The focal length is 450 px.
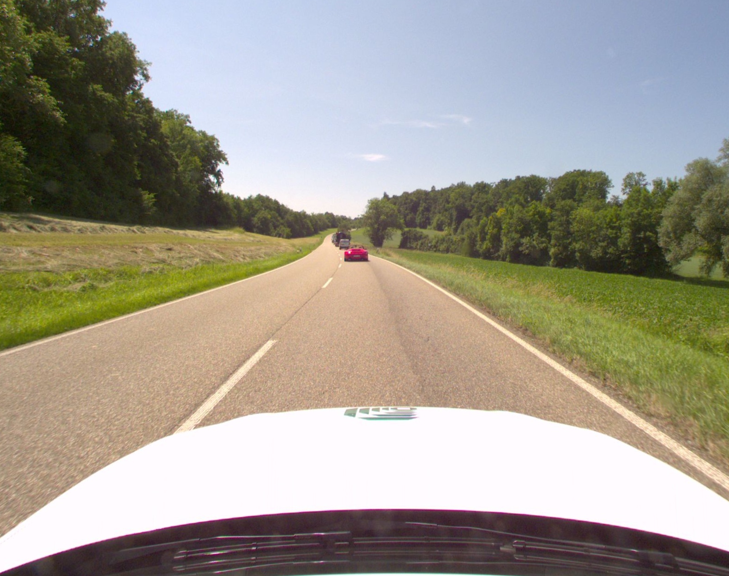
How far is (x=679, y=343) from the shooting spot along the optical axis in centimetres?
714

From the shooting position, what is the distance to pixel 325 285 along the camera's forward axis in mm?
15889

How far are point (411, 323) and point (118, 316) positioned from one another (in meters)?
6.47

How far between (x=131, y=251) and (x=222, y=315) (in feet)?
37.6

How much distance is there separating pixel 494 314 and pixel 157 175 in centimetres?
6301

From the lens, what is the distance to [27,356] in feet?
21.8

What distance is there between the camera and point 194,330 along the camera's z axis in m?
8.15

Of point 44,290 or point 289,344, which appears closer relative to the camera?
point 289,344

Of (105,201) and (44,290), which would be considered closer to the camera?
(44,290)

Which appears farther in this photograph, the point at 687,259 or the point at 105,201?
the point at 687,259

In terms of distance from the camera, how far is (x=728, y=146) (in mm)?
64805

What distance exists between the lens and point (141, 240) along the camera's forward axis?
23.0 metres

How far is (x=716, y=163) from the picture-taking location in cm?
6517

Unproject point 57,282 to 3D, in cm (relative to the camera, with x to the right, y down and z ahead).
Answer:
(-845, -19, 1257)

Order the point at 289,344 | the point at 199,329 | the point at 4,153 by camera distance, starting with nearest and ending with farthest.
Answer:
the point at 289,344 < the point at 199,329 < the point at 4,153

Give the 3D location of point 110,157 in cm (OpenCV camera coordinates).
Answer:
(-2571, -1312, 4470)

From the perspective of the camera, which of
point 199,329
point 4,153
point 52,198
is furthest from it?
point 52,198

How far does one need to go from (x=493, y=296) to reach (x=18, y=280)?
38.6 feet

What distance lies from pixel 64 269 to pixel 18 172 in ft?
68.4

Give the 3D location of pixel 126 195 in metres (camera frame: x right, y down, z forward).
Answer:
(-25.27, -9.77, 47.19)

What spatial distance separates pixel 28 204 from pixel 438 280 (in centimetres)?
2915

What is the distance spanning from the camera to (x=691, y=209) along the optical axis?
69897 millimetres

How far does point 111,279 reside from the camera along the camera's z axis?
15.0 metres
